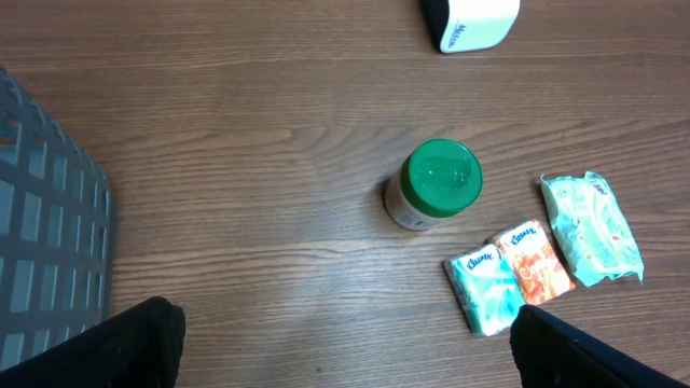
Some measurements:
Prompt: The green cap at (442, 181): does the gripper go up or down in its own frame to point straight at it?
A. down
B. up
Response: A

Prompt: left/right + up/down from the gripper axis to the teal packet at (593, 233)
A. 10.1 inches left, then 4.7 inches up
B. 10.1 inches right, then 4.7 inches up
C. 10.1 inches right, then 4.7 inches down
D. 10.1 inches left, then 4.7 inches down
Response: C

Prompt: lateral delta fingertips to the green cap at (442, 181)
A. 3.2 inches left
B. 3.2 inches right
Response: B

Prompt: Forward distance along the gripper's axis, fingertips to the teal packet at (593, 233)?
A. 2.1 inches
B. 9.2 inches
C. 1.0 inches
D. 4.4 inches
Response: B

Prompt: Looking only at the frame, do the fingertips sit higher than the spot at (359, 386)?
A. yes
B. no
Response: A

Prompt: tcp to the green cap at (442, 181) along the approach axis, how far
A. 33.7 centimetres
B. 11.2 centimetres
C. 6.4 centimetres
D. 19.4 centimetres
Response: D

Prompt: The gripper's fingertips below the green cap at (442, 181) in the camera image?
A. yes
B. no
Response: A

